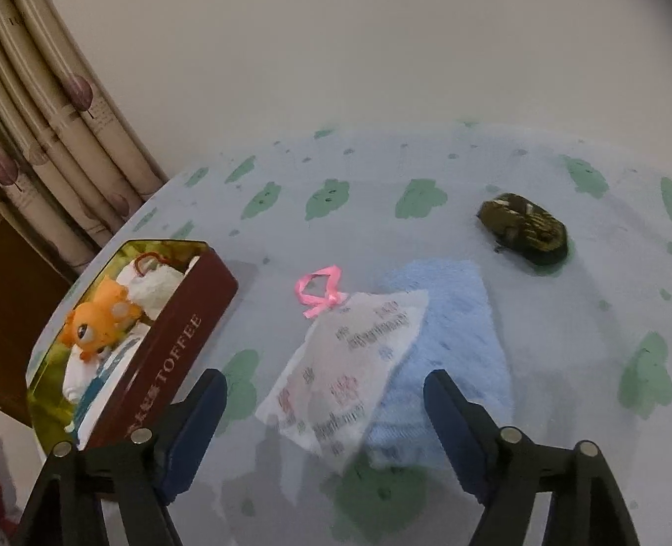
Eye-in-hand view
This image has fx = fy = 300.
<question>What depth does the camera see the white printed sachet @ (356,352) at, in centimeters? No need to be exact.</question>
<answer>I'd estimate 15 cm.</answer>
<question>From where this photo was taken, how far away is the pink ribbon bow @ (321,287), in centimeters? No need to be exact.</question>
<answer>The camera is 23 cm from the pink ribbon bow @ (321,287).</answer>
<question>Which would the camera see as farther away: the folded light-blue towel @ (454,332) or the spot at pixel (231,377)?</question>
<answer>That's the spot at pixel (231,377).</answer>
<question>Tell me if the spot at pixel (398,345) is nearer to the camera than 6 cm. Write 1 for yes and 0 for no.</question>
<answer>0</answer>
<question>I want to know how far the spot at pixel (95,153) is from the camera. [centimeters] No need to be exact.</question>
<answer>The spot at pixel (95,153) sits about 60 cm away.</answer>
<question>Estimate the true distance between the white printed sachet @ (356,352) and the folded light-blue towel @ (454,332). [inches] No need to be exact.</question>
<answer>Approximately 2 in.</answer>
